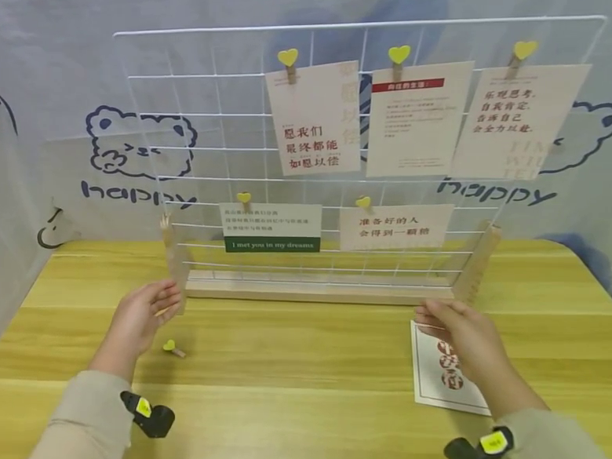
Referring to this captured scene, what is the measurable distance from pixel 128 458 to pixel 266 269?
1.145ft

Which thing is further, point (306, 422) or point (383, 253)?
point (383, 253)

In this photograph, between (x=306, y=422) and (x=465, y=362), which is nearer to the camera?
(x=465, y=362)

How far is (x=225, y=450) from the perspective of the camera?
0.514 metres

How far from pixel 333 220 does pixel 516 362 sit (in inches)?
13.77

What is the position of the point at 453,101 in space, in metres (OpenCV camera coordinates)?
(0.149, -0.147, 0.431)

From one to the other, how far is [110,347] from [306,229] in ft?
0.995

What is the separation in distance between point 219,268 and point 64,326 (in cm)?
28.0

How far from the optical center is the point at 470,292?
0.643 metres

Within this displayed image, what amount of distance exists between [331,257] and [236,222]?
0.171 metres

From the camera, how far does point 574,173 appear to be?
0.711 m

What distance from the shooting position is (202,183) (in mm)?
672

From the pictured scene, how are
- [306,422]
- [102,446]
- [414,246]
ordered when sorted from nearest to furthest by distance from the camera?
[102,446] < [306,422] < [414,246]

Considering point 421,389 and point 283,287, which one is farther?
point 283,287

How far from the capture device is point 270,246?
59.9cm

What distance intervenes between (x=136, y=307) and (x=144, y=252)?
382mm

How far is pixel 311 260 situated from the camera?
0.648 metres

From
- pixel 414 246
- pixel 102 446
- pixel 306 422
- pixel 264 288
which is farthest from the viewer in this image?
pixel 264 288

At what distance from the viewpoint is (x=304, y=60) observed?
501 millimetres

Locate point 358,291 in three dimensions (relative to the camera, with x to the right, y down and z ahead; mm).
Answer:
(85, 115, 689)

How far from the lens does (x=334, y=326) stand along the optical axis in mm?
659

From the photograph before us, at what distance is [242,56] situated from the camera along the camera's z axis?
1.611 feet

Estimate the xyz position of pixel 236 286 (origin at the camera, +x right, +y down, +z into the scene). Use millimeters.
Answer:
(-122, 110, 678)
